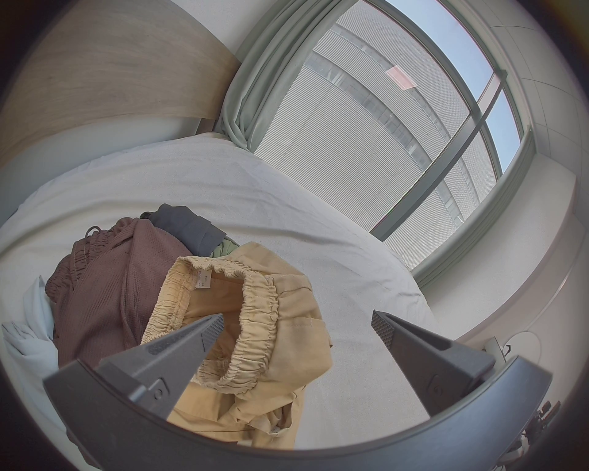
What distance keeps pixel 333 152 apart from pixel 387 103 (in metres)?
0.580

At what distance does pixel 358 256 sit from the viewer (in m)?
0.740

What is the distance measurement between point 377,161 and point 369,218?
0.521 metres

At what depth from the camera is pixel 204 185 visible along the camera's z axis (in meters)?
0.433

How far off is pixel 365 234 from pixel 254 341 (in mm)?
1222

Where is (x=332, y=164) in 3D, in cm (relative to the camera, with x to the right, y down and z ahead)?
(28.9, -54.4, 113.6)

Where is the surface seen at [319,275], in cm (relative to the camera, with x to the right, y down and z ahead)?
(7.3, 11.5, 45.5)

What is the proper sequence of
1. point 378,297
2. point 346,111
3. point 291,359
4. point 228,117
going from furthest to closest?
point 346,111, point 228,117, point 378,297, point 291,359

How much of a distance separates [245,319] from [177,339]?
0.052 metres

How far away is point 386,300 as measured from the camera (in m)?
0.582

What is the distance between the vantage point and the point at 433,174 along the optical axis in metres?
1.047

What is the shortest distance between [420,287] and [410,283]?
0.871 metres

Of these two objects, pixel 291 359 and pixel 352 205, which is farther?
pixel 352 205

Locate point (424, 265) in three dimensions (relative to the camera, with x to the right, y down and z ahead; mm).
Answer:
(1442, 329, 1441)

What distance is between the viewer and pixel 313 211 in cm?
81.9

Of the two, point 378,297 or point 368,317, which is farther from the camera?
point 378,297

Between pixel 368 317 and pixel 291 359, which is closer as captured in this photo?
pixel 291 359

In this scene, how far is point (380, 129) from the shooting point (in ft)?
3.178

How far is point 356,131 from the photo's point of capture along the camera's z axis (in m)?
0.989

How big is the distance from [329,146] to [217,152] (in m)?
0.787

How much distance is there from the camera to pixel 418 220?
4.183 ft

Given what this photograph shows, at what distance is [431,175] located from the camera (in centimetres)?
106.1

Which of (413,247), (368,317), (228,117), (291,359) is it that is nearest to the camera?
(291,359)
